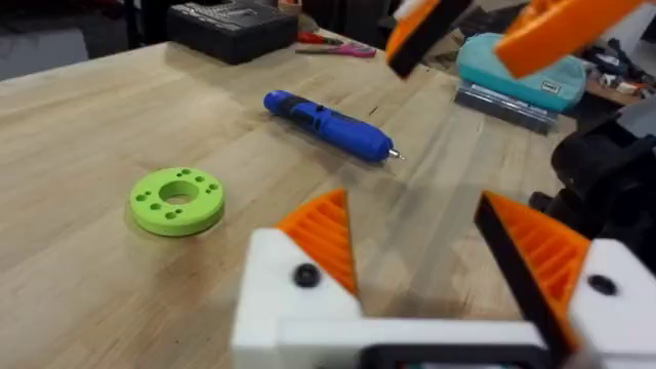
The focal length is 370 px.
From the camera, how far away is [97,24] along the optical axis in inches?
113.23

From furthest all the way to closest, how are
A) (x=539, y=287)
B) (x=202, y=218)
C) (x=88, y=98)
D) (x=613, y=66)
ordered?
1. (x=613, y=66)
2. (x=88, y=98)
3. (x=202, y=218)
4. (x=539, y=287)

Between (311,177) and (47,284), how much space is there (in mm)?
281

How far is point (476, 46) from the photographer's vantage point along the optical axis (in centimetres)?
74.4

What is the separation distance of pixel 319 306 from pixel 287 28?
798mm

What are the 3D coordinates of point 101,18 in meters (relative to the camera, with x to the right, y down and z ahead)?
(-1.775, -1.347, 2.967)

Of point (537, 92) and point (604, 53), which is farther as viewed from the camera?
point (604, 53)

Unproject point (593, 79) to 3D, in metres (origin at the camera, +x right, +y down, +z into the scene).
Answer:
(1.117, -0.452, 1.550)

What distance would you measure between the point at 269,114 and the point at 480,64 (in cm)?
44.2

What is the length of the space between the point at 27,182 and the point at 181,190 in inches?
5.89

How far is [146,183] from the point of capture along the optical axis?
37.6 cm

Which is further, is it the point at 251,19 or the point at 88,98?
the point at 251,19

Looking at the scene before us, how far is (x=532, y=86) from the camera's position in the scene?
70.0 centimetres

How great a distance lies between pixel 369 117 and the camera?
63.5 centimetres

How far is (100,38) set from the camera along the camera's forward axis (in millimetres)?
2684

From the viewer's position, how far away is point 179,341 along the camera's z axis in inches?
11.02

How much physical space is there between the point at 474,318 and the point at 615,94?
1.588 meters

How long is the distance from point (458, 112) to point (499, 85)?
99mm

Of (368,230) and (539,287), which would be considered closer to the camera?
(539,287)

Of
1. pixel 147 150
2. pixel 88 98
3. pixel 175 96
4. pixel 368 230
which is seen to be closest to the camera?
pixel 368 230

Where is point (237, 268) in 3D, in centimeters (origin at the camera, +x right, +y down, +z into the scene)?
(-8.0, 7.3, 34.1)

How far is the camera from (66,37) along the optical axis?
51.28 inches

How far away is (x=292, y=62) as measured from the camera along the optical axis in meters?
0.761
